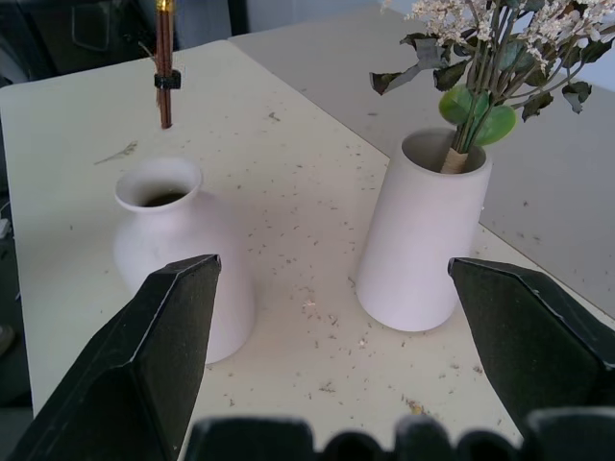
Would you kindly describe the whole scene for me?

Two pale vases stand on a light tabletop dotted with small bits of debris. The one on the right holds a bunch of small cream flowers with dark leaves, while a bundle of brown stems with a dark band hangs above and behind the one on the left. Dark gripper fingers reach in from both sides.

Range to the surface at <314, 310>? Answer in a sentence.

The camera is separated from the surface at <314, 310> by 31.3 centimetres.

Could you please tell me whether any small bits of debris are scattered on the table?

Yes, there are.

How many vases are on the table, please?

Two.

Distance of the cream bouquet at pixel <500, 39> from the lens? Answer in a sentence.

The cream bouquet at pixel <500, 39> sits 18.5 centimetres from the camera.

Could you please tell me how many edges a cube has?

Twelve edges.

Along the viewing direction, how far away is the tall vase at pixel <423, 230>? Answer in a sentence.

The camera is separated from the tall vase at pixel <423, 230> by 23.2 centimetres.

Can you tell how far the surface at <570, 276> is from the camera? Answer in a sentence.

The distance between the lens and the surface at <570, 276> is 33.5 centimetres.

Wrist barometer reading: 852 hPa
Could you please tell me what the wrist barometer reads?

852 hPa.

